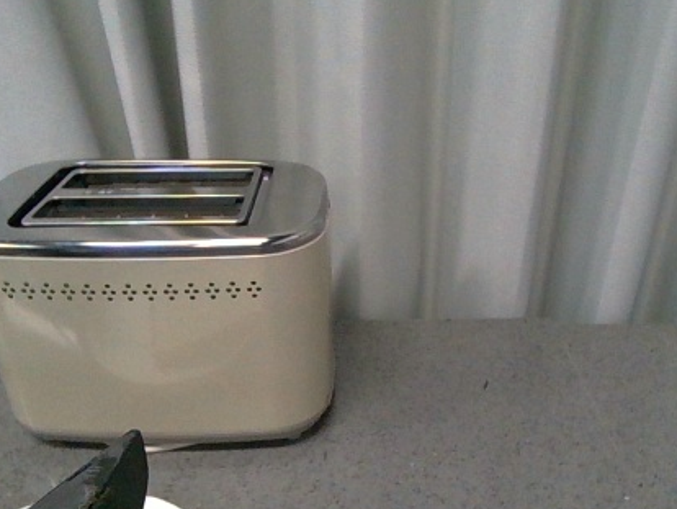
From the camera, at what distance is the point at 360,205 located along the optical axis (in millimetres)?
624

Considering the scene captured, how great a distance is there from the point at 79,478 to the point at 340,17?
52.5 cm

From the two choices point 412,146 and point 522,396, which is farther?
point 412,146

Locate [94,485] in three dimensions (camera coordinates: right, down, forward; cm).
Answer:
(-3.1, 2.9, 8.1)

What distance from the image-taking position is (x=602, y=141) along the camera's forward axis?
0.619 meters

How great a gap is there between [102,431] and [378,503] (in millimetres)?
212

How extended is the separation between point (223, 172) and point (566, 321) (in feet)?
1.225

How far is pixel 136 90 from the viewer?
577mm

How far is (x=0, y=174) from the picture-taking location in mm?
602

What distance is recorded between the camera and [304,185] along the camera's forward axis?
1.610 ft

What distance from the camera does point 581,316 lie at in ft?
2.268

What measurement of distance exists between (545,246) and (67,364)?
45.7 cm

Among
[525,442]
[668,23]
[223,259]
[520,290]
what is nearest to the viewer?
[223,259]

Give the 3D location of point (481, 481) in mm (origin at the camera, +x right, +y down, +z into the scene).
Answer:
(103, 164, 456)

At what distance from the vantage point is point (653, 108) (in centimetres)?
56.7

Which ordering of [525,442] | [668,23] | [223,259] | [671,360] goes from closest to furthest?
[223,259] < [525,442] < [668,23] < [671,360]

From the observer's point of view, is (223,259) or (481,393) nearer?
(223,259)

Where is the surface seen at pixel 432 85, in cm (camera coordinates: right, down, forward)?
(8.6, -15.4, 60.9)

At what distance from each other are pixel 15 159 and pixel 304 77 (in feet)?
0.883

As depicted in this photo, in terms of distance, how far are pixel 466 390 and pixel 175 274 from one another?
0.276 m

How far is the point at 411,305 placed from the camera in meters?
0.696

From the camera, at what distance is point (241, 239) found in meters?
0.412
